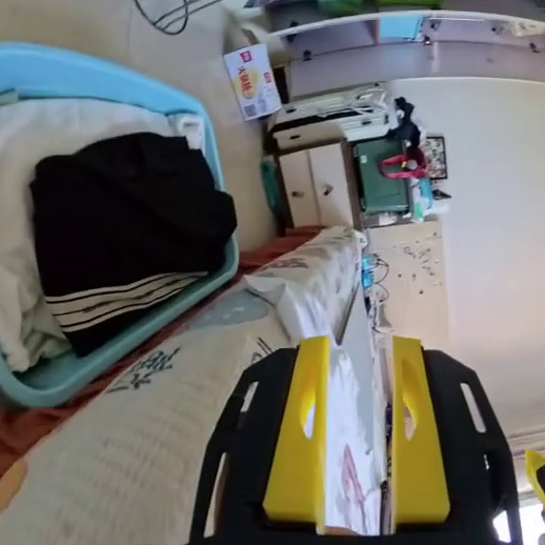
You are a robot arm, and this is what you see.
The point at (387, 239) is further than the point at (273, 422) by how much? Reply in plain English.
The point at (387, 239) is farther from the camera than the point at (273, 422) by 6.4 ft.
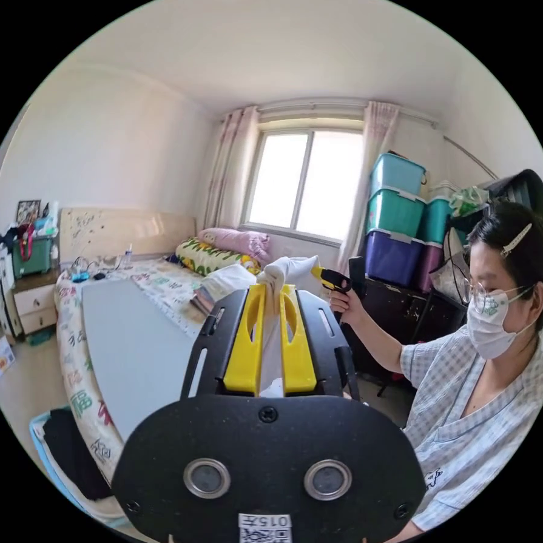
The point at (281, 163) is further than the point at (125, 225) by how much? Reply in plain English.
The point at (281, 163) is farther from the camera than the point at (125, 225) by 1.8 ft.
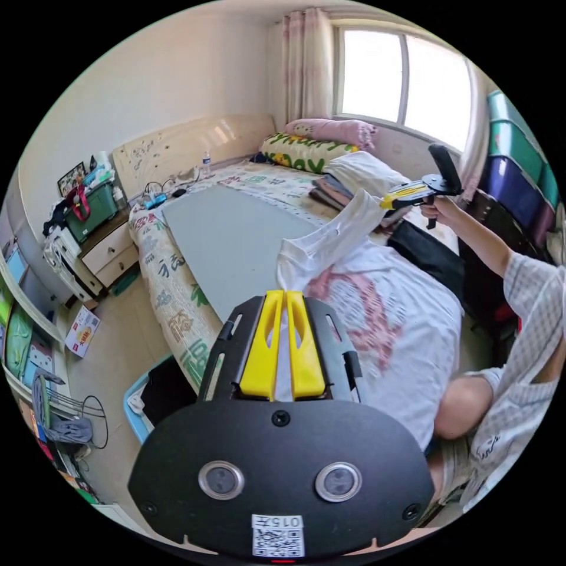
The point at (183, 203) is further than the point at (391, 308) by how much? Reply in plain English.
The point at (183, 203) is farther from the camera than the point at (391, 308) by 1.6 ft.
